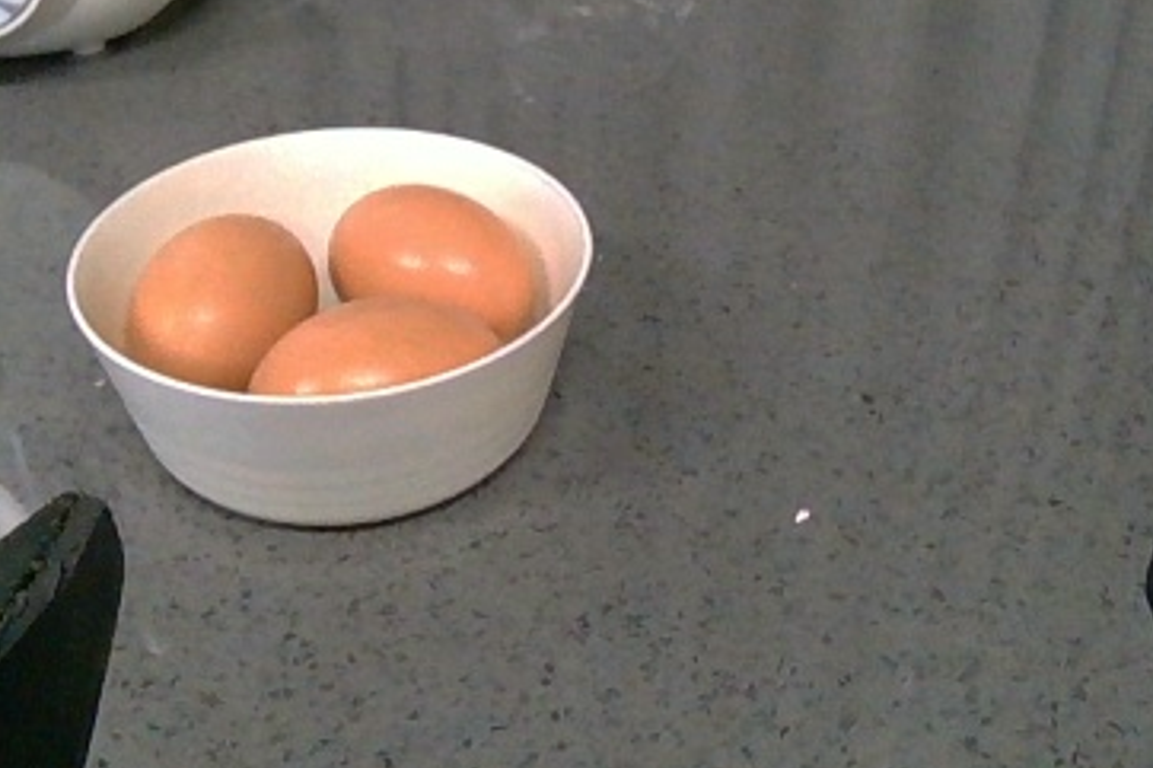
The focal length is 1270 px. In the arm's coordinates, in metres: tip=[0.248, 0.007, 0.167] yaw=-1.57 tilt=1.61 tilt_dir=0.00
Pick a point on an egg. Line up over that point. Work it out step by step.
Egg: pixel (412, 243)
Going straight down, the gripper lands: below the image
Error right in the image ~ -0.033 m
Error up in the image ~ 0.187 m
Image right, in the arm's axes = (cos(yaw), sin(yaw)) = (cos(-1.57), sin(-1.57)) = (0.001, -1.000)
Image up, in the arm's axes = (-sin(yaw), cos(yaw)) = (1.000, 0.001)
Move = error right * image right + error up * image up = -0.033 * (0.001, -1.000) + 0.187 * (1.000, 0.001) = (0.187, 0.033) m
Goal = tip + move = (0.248, 0.007) + (0.187, 0.033) = (0.435, 0.040) m
Length of the move = sqrt(0.187**2 + 0.033**2) = 0.190 m
Already lined up (within 0.02 m)? 0.190 >= 0.02, so no
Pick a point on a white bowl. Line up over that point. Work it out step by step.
White bowl: pixel (339, 460)
Going straight down, the gripper lands: below the image
Error right in the image ~ -0.044 m
Error up in the image ~ 0.126 m
Image right, in the arm's axes = (cos(yaw), sin(yaw)) = (cos(-1.57), sin(-1.57)) = (0.001, -1.000)
Image up, in the arm's axes = (-sin(yaw), cos(yaw)) = (1.000, 0.001)
Move = error right * image right + error up * image up = -0.044 * (0.001, -1.000) + 0.126 * (1.000, 0.001) = (0.126, 0.044) m
Goal = tip + move = (0.248, 0.007) + (0.126, 0.044) = (0.374, 0.051) m
Length of the move = sqrt(0.126**2 + 0.044**2) = 0.133 m
Already lined up (within 0.02 m)? 0.133 >= 0.02, so no
